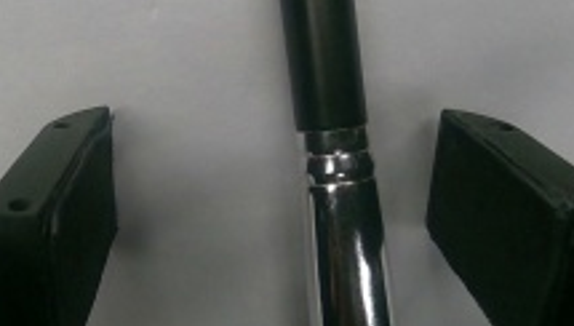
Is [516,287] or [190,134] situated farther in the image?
[190,134]

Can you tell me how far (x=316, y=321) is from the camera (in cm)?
9.3

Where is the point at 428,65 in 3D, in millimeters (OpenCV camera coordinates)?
(24, -17, 105)

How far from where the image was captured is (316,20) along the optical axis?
85mm

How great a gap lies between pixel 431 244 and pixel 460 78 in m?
0.030

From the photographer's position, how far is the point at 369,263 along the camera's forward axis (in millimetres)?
89

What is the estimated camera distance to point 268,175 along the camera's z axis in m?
0.106

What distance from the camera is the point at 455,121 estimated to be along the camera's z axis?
90 millimetres

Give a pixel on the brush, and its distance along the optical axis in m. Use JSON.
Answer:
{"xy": [332, 94], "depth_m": 0.086}

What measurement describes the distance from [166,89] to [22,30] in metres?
0.027

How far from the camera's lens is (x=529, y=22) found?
4.17 inches

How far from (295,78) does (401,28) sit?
27 mm

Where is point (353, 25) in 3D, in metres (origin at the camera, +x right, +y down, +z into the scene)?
(0.010, -0.020, 0.087)

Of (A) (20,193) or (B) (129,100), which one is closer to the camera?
(A) (20,193)

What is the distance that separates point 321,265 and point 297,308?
0.076 feet

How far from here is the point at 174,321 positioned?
0.355ft

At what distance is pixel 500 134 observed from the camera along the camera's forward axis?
0.084m
